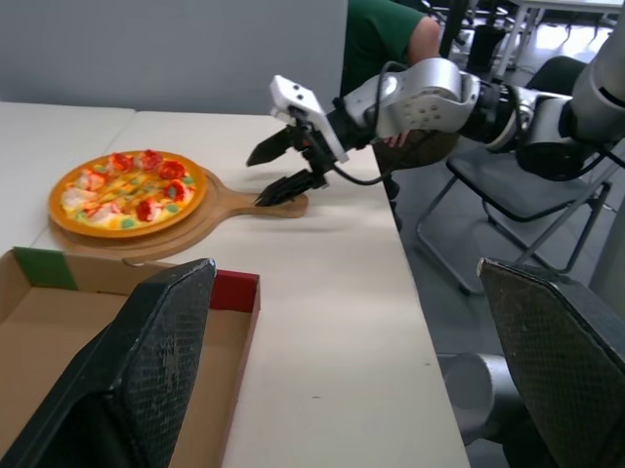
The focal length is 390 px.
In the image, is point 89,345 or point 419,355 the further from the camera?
point 419,355

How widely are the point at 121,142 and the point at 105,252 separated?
27.5 centimetres

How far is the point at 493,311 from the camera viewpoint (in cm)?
9.7

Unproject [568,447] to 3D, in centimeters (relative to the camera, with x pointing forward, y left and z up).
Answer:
(6.9, -4.4, -3.8)

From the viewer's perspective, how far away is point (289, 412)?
307mm

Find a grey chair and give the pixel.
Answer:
[526, 186]

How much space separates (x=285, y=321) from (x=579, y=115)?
337 mm

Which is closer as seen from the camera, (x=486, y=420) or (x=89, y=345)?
(x=89, y=345)

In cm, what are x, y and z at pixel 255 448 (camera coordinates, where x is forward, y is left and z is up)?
(28.2, 4.5, -15.8)

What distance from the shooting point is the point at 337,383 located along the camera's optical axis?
1.080 feet

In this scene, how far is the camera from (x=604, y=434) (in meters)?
0.061

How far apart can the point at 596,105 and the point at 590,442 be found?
0.379 m

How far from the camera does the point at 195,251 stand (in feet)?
1.424

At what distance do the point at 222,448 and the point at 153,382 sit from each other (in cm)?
23.8

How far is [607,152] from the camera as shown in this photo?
1.235 feet

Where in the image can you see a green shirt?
(380,40)

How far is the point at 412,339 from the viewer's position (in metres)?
0.366

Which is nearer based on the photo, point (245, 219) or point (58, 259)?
point (58, 259)

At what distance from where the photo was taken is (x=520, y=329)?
84mm
